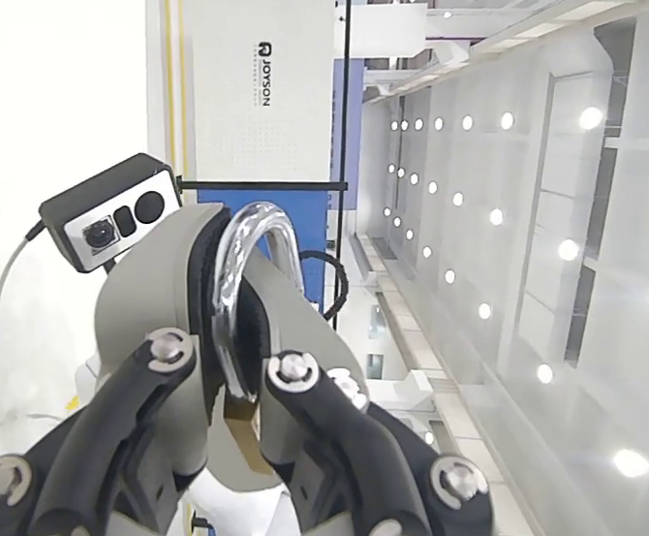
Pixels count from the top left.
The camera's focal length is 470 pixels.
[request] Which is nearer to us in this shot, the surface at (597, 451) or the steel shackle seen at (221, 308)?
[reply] The steel shackle seen at (221, 308).
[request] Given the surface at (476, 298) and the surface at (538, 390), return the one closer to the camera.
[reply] The surface at (538, 390).
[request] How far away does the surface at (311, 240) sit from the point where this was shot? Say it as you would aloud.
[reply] Three hundred eighteen centimetres.
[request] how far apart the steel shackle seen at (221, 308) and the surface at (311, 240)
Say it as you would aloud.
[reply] Three hundred eight centimetres.
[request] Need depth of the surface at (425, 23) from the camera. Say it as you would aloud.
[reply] Five hundred eighty centimetres.
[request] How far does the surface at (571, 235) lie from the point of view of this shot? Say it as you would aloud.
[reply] Five hundred thirty-four centimetres.
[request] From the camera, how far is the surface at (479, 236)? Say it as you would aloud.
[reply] Six hundred seventy-four centimetres.
